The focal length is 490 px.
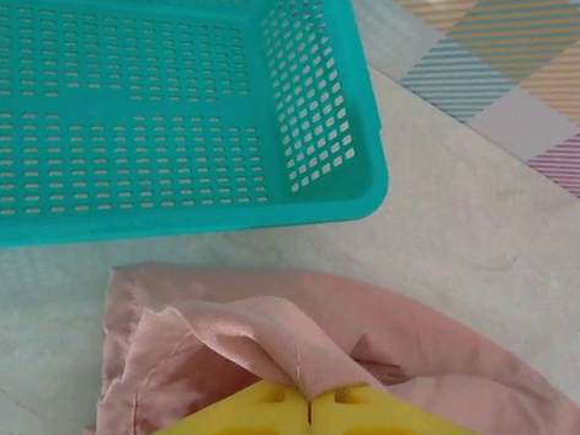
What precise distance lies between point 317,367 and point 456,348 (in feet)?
1.166

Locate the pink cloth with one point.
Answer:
(437, 351)

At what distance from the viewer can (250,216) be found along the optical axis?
279mm

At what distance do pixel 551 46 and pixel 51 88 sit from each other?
407 millimetres

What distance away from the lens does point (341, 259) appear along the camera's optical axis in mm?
412

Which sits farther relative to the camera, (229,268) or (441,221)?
(441,221)

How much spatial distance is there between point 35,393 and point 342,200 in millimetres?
228

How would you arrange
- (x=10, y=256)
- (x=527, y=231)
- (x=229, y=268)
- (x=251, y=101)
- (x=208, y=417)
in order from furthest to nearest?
1. (x=527, y=231)
2. (x=251, y=101)
3. (x=229, y=268)
4. (x=10, y=256)
5. (x=208, y=417)

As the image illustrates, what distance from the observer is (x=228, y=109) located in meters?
0.411

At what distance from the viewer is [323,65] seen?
36.6cm

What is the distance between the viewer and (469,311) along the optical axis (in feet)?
1.459

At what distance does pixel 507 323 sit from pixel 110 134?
39.3 cm

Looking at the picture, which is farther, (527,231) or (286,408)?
(527,231)

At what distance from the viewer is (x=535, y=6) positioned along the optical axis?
15.00 inches

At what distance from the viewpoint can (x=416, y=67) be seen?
47.5cm

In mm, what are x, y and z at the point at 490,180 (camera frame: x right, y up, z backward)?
(214, 39, -506)

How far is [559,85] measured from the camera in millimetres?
434

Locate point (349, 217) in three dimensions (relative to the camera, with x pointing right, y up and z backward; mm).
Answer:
(38, 0, -306)
